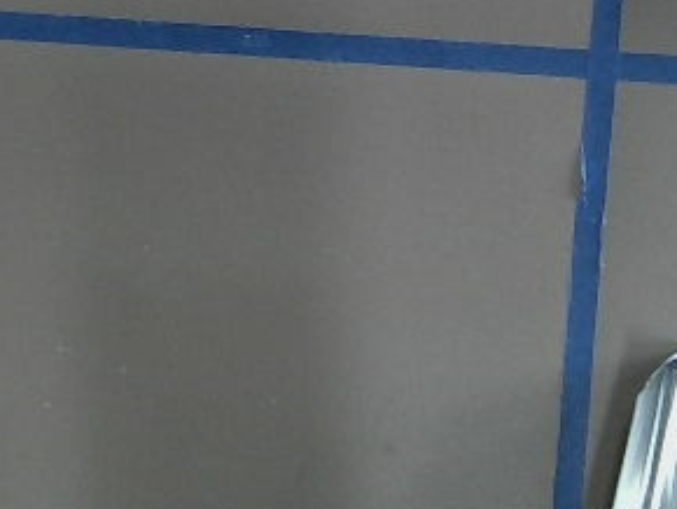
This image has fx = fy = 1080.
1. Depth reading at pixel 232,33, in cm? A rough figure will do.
approx. 37cm
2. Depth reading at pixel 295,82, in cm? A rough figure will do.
approx. 37cm
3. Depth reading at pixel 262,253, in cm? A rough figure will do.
approx. 38cm
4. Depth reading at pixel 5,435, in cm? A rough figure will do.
approx. 39cm
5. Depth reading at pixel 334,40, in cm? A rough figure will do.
approx. 37cm
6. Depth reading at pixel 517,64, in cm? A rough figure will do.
approx. 36cm
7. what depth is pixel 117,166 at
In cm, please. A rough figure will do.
approx. 38cm
